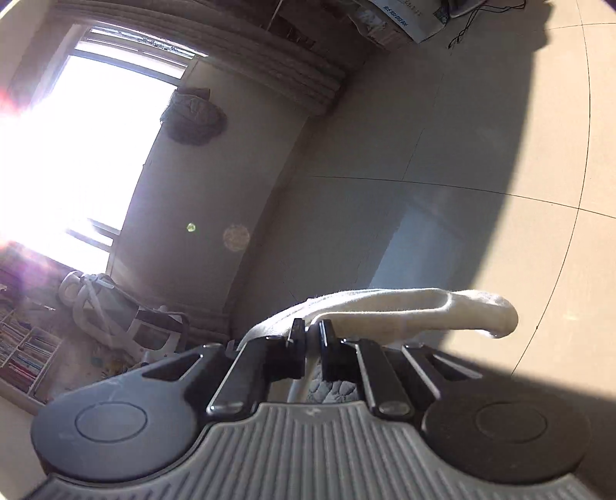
> I need to know: is pixel x=271, y=120 over 1 m from the camera? Return a boolean.
True
> I need to know: is pixel x=395, y=135 over 0.61 m from the camera? Return a boolean.
True
> I need to know: is pixel x=416, y=146 over 2 m from the camera? Return a boolean.
False
> I need to know: is pixel x=520, y=235 over 0.7 m from the camera? Return a boolean.
False
> I need to know: is pixel x=227, y=232 over 5 m from the camera? Return a boolean.
False
> I need to know: is pixel x=107, y=304 over 0.83 m from the camera? Return a boolean.
True
> What's the depth of pixel x=92, y=111 in this frame?
~1.544 m.
